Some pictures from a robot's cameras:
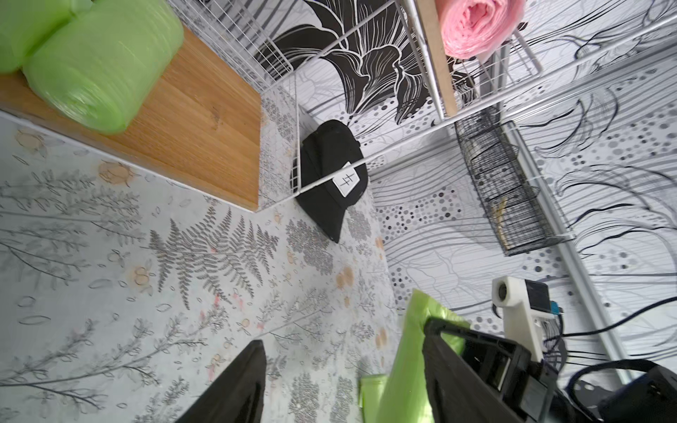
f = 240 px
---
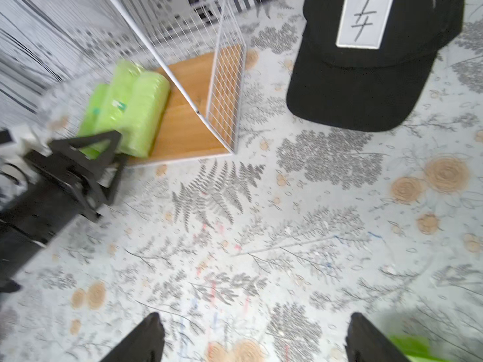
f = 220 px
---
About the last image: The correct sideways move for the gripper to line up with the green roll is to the left.
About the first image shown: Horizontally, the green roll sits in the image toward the left.
